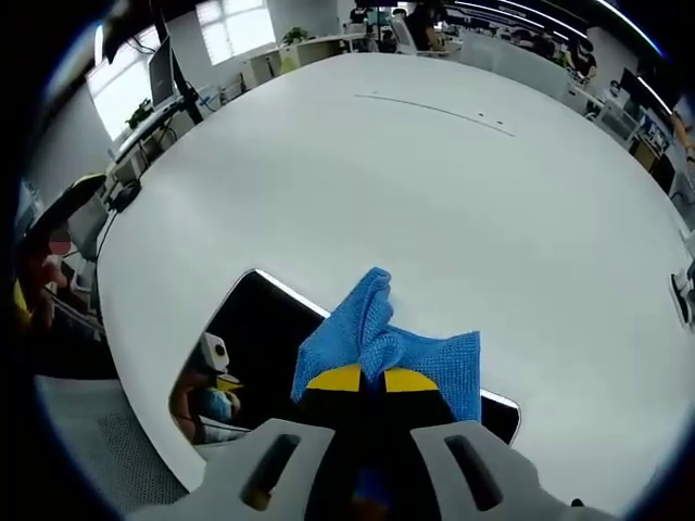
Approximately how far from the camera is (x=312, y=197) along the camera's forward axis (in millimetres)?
210

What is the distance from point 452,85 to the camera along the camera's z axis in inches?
15.62

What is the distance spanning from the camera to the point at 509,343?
12.5 centimetres

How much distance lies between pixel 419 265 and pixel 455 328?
5.3cm

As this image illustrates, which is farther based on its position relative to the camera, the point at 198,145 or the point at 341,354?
the point at 198,145

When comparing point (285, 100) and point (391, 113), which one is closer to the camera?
point (391, 113)

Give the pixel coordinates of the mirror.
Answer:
(255, 358)

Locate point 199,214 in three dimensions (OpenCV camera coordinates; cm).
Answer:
(-19.4, -5.9, 22.3)

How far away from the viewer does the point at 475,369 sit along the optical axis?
92 millimetres

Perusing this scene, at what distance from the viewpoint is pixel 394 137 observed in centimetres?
25.6

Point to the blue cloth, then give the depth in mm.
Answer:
(380, 342), 101 mm

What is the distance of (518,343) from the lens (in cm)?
12.4

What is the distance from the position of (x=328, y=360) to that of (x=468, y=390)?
75 millimetres

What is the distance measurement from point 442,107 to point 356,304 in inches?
14.73

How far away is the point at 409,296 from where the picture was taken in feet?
0.496

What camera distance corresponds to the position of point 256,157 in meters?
0.267

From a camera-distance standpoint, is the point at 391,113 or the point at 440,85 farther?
the point at 440,85

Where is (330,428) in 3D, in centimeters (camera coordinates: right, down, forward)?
(-0.9, 5.2, 5.8)

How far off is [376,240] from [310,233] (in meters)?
0.056
